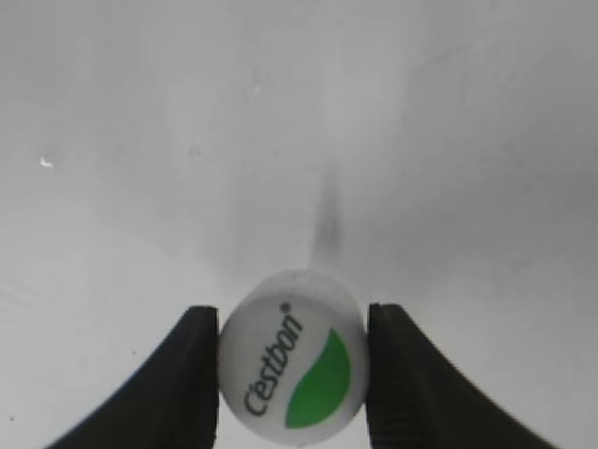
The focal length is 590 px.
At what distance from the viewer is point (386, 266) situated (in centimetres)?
13.6

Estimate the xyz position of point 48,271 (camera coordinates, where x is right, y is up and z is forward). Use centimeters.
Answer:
(-6.2, -1.2, 14.7)

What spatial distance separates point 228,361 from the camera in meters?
0.113

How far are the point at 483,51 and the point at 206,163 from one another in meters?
0.065

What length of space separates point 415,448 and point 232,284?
0.070 metres

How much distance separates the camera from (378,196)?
13.3 centimetres

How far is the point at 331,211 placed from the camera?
135 mm

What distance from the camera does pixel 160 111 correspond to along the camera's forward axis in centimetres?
13.6

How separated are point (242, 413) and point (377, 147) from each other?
6.3 centimetres

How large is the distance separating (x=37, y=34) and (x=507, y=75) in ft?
0.342

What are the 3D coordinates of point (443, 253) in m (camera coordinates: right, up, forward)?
(0.033, -0.007, 0.134)

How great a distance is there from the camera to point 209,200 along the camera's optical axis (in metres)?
0.139

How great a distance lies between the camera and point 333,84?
130 millimetres

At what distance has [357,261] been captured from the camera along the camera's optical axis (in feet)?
0.450

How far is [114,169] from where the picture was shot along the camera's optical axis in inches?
5.51

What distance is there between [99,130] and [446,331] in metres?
0.094

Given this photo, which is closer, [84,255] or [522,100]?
[522,100]

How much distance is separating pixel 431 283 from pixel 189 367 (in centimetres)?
6.5

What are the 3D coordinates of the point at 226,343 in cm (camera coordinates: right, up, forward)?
(-1.4, -2.3, 11.3)
